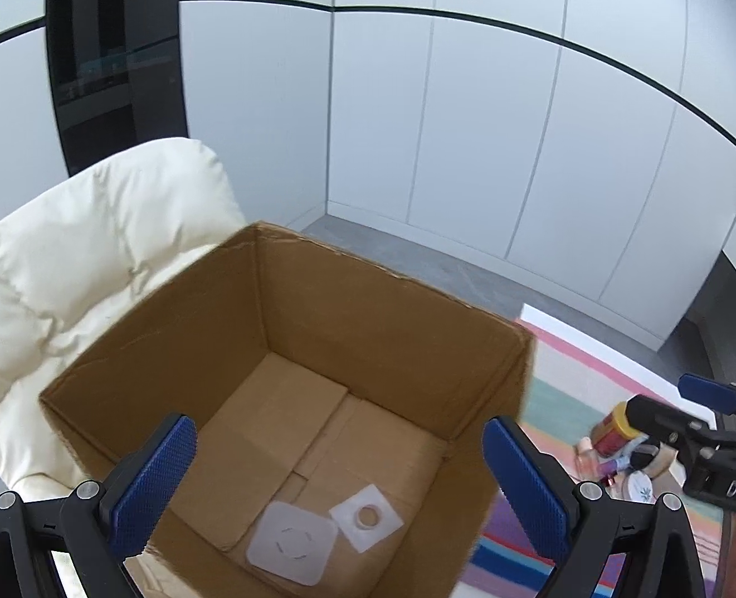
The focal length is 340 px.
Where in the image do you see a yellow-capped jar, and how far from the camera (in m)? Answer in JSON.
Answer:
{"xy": [614, 433], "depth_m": 0.329}

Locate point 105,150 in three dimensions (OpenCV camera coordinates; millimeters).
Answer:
(-609, -369, 577)

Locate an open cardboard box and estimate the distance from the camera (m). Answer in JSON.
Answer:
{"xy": [385, 299], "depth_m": 0.313}

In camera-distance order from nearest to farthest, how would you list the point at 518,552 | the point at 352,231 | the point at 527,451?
the point at 527,451
the point at 518,552
the point at 352,231

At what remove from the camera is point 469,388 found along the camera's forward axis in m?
0.326

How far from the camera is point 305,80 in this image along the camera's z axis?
43.79 inches

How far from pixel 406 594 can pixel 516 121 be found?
1.313 m

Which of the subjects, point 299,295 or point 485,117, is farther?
point 485,117

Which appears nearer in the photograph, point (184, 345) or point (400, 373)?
point (184, 345)

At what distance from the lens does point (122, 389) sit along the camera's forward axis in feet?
0.763

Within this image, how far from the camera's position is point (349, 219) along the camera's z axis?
1.648m

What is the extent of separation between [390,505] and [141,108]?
960 mm

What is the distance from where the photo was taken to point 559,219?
1156 mm

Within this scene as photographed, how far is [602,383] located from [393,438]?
358mm

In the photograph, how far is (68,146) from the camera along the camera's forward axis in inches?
18.81

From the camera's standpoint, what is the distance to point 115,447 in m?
0.234

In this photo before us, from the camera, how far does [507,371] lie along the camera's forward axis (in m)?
0.285

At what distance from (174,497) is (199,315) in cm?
21.9

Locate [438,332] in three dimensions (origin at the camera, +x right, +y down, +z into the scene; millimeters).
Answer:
(65, 30, 305)

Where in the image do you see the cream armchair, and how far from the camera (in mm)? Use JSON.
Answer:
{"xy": [51, 299], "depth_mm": 271}

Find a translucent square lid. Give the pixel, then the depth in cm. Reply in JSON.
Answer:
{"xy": [292, 541], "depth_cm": 26.6}
